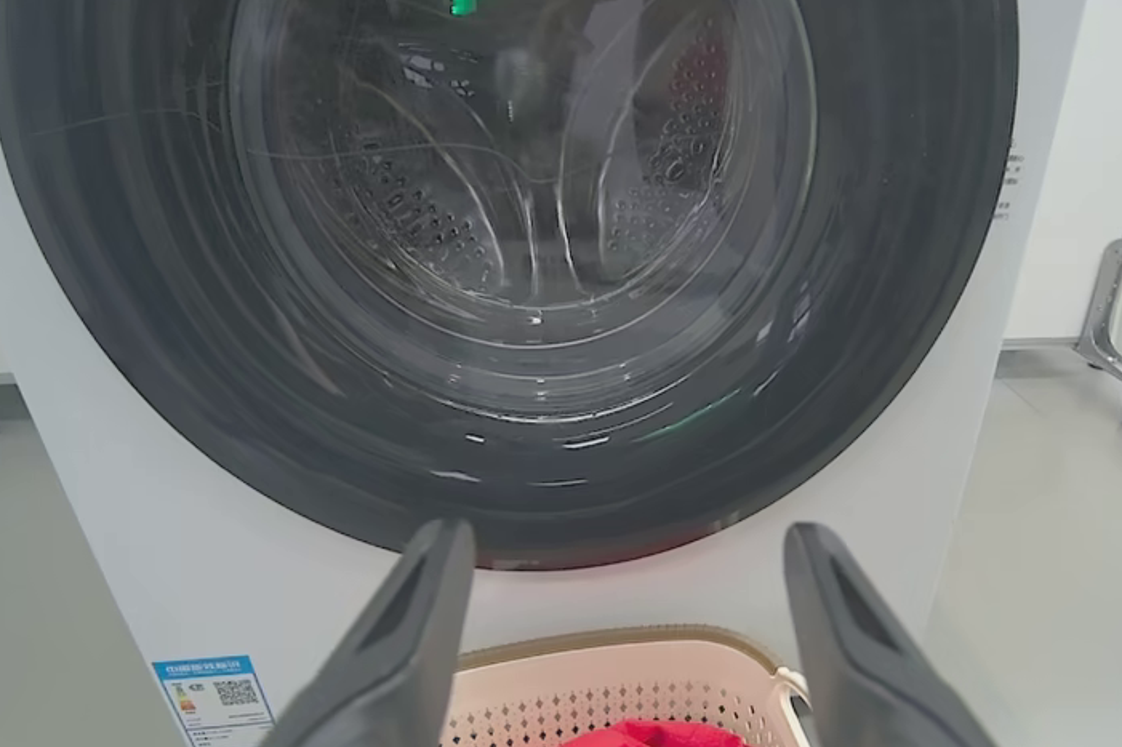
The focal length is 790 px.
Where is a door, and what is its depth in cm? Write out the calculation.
Position in the image: (96, 253)
Opposite edges: (26, 212), (989, 212)
Apparent span = 989 - 26 = 963 px
True span ≈ 45.6 cm
Distance = focal length × true span / apparent span = 790 × 45.6 / 963 = 37.4 cm
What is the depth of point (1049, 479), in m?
0.990
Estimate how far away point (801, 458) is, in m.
0.454
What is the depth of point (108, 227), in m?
0.356
